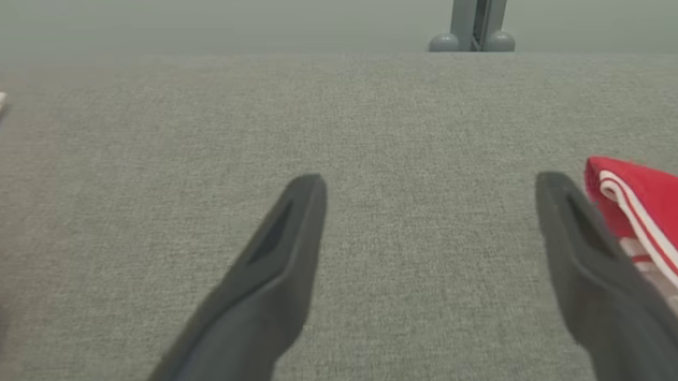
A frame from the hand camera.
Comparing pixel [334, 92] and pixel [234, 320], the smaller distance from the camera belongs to pixel [234, 320].
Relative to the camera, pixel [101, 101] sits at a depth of 0.346 metres.
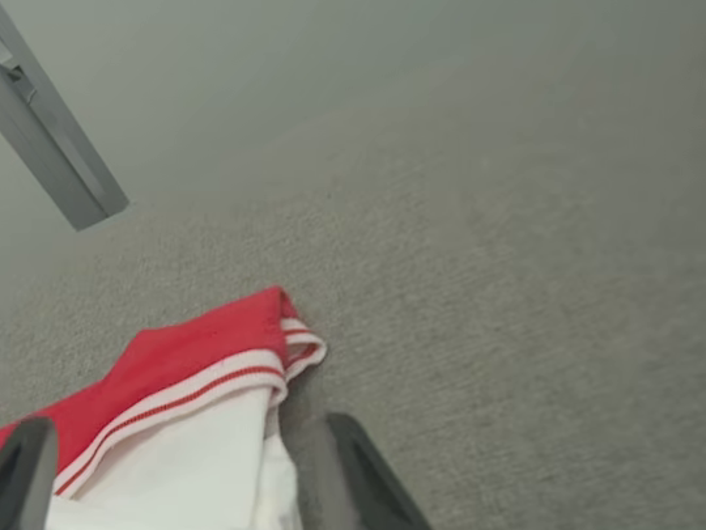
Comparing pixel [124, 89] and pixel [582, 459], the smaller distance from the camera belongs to pixel [582, 459].
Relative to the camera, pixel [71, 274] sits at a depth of 0.323 metres.
